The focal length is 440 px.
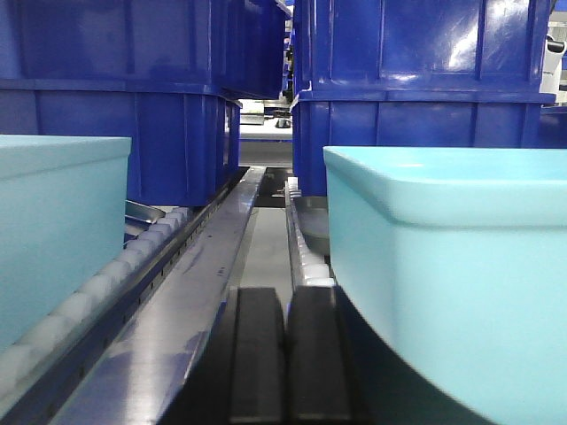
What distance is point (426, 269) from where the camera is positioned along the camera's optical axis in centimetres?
19.2

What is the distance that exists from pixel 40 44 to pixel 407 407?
0.67 meters

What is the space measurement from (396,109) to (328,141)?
4.12 inches

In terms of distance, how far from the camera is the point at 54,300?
0.994 ft

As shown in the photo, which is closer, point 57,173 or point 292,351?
point 292,351

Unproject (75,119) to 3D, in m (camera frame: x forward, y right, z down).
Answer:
(0.582, -0.274, -0.104)

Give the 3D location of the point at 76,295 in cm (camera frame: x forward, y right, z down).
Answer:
(32.4, -15.2, 7.1)

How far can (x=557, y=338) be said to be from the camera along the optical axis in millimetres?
200

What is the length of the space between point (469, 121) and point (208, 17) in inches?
15.25

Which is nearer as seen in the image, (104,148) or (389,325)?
(389,325)

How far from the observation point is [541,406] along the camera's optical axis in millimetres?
213

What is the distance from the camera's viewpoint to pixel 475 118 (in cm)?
62.6

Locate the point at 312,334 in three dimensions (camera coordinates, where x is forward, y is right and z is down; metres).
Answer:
(0.091, 0.006, 0.028)

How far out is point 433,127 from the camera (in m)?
0.62

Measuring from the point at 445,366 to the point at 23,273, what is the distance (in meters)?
0.25

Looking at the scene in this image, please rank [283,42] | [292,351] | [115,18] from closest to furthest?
1. [292,351]
2. [115,18]
3. [283,42]

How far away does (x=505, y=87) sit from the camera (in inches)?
24.04

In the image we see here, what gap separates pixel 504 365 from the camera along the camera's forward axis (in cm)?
20.4

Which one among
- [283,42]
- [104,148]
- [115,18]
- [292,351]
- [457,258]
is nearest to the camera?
[292,351]

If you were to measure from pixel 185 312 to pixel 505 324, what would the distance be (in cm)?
19.5

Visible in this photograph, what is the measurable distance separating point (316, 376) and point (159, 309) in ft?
0.82

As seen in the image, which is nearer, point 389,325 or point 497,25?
point 389,325

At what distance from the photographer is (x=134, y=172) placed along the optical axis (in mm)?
592
